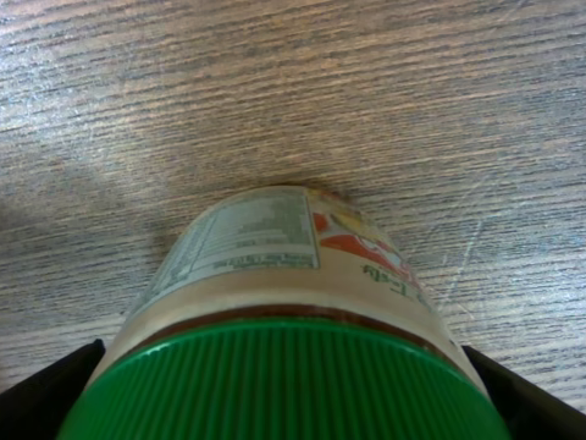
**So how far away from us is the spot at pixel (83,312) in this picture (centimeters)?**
I'd say 11.8 cm.

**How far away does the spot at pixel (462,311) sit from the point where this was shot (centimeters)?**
Approximately 12.0 cm.

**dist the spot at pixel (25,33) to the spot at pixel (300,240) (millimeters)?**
They're about 83 mm apart.

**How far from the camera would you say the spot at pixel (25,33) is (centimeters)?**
9.1 cm or so.

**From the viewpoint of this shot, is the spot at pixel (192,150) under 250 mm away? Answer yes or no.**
yes

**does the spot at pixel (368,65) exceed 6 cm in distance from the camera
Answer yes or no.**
yes

